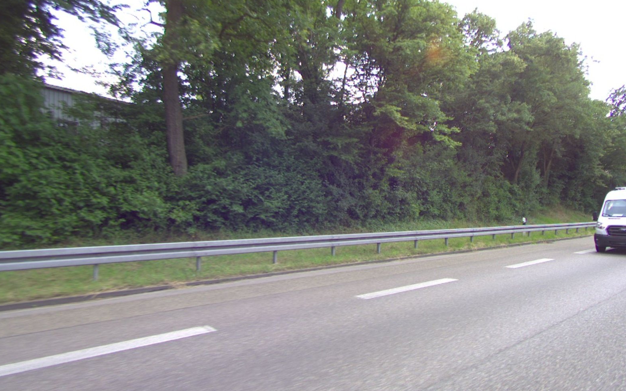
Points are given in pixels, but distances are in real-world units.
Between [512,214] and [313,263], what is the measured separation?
63.9 ft

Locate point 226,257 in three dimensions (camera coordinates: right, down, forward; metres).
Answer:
(-2.19, 1.51, 9.97)

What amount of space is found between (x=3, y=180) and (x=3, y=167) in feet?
1.05

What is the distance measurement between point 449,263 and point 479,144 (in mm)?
14879

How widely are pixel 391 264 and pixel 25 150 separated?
974 cm

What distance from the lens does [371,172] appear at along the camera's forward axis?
1658cm

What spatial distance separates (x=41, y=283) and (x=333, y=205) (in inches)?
403

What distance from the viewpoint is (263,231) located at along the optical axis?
13.0 metres

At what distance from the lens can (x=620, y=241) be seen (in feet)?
47.6

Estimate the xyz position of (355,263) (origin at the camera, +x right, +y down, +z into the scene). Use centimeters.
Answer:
(119, 184, 1105)

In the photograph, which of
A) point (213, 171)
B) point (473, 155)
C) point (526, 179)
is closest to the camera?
point (213, 171)

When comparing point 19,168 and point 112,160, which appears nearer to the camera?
point 19,168

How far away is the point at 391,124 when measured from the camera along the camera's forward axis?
54.3ft

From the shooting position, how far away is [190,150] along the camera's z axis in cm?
1291

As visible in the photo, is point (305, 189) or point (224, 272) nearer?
point (224, 272)

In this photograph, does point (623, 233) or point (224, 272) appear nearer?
point (224, 272)

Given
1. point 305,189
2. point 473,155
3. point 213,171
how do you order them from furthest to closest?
point 473,155 > point 305,189 > point 213,171

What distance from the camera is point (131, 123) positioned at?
13277mm

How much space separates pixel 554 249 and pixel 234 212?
489 inches

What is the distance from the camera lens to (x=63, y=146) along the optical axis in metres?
9.92

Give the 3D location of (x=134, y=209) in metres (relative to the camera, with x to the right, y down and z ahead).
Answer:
(-4.67, 0.36, 10.32)

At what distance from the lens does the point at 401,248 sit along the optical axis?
43.1ft

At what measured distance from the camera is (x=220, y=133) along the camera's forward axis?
13.2 m
